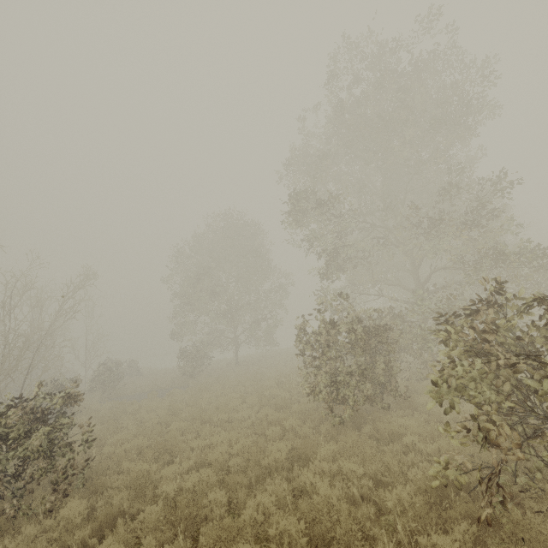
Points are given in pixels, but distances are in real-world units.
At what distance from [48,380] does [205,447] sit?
10.8 meters

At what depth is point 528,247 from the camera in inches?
399

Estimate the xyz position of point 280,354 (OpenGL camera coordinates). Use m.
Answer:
(0.65, -8.13, -27.53)

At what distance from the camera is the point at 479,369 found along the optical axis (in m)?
4.74

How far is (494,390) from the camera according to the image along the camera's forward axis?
191 inches

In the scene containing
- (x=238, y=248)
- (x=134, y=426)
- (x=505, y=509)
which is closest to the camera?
(x=505, y=509)

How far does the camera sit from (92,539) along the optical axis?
517 cm

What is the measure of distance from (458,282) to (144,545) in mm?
16387

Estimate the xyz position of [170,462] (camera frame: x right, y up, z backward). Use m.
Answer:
(-3.16, -5.79, -8.40)

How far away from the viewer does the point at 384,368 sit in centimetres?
909

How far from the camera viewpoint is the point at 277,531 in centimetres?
436

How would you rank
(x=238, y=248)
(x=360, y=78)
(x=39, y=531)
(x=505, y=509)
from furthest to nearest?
1. (x=238, y=248)
2. (x=360, y=78)
3. (x=39, y=531)
4. (x=505, y=509)

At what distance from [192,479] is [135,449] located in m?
4.13

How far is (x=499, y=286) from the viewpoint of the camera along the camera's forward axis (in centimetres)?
492

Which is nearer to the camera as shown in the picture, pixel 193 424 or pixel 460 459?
pixel 460 459

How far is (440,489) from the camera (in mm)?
4719

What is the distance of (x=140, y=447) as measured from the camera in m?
9.09

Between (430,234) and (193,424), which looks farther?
(430,234)

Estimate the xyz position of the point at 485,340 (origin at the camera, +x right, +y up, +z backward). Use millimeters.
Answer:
(3728, -1172, -4840)

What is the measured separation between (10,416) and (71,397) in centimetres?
161

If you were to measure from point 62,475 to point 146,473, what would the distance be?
72.6 inches

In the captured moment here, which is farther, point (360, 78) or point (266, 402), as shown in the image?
point (360, 78)
